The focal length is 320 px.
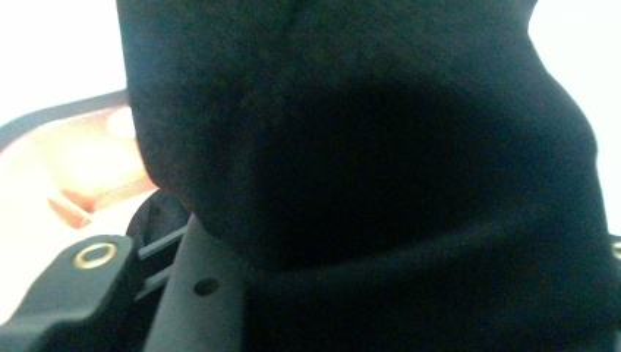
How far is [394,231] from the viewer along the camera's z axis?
0.06 metres

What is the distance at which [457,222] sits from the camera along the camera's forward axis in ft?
0.20

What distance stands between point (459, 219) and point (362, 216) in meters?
0.02

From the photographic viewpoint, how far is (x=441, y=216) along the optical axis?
6.1cm

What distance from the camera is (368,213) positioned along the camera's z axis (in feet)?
0.20

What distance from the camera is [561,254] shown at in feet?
0.20

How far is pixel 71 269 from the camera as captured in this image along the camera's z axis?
61 mm

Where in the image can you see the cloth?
[366,147]

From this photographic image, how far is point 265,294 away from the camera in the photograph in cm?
6.1

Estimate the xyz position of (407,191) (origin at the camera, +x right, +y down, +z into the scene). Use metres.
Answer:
(0.018, 0.003, 0.060)

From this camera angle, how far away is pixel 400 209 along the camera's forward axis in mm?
61

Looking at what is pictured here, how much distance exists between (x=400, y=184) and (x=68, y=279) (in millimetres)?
65

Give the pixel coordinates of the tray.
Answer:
(81, 160)

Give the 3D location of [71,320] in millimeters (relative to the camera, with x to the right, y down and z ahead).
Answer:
(-39, 23, 51)

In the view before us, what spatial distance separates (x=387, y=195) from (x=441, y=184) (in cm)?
1.1
